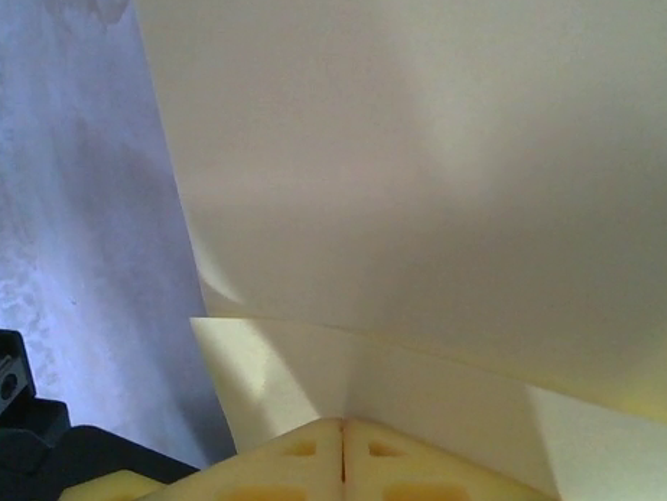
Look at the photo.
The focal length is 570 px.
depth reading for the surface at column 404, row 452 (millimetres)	78
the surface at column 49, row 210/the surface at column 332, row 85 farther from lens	surface at column 49, row 210
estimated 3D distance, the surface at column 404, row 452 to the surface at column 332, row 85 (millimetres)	53
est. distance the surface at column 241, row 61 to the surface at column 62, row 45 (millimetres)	94
